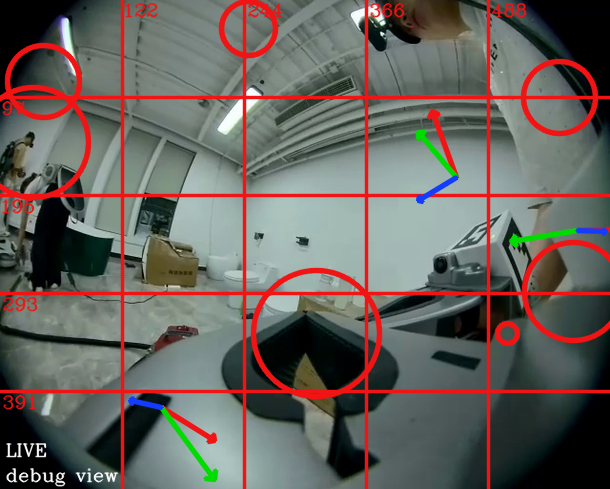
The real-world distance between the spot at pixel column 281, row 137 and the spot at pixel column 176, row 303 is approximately 2.81 m.
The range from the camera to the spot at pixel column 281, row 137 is 2.06 m.
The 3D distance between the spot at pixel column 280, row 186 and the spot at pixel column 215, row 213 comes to 1.67 m.
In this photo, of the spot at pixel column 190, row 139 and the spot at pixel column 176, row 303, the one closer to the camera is the spot at pixel column 176, row 303.
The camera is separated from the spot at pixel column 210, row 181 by 2.86 m.
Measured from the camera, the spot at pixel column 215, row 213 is 3.02 m away.
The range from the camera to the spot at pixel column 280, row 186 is 2.68 m.
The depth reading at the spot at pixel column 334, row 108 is 1.40 m.
